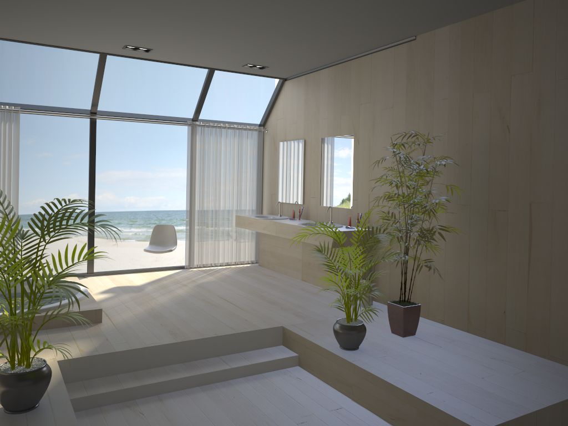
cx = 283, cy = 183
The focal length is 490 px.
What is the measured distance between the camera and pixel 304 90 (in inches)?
261

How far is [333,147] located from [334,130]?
211mm

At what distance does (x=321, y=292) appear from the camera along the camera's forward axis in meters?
5.71

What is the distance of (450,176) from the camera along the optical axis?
448 centimetres

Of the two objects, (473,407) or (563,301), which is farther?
(563,301)

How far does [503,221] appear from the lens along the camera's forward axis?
4.01 metres

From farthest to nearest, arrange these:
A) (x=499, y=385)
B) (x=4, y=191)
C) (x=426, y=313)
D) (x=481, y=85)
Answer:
(x=4, y=191)
(x=426, y=313)
(x=481, y=85)
(x=499, y=385)

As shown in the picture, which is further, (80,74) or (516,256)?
(80,74)

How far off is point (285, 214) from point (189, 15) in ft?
11.0

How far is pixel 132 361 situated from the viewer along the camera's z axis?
3702mm

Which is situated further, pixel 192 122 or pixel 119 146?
pixel 119 146

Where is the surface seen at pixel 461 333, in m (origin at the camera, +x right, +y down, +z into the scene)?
(1.54, 1.30, 4.26)

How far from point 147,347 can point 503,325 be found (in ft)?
9.33

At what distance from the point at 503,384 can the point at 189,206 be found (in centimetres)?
472

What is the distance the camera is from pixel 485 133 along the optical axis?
4.17 m

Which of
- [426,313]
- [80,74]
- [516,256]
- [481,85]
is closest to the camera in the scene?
[516,256]

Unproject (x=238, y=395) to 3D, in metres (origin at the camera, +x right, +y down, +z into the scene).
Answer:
(-0.33, 1.53, 3.56)

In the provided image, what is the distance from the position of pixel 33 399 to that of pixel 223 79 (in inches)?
609

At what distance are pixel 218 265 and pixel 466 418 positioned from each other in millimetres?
4957

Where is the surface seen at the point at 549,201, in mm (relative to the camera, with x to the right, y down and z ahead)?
(1990, 131, 3674)

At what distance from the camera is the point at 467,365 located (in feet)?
11.5

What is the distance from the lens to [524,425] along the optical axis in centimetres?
278

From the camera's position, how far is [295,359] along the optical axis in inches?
162
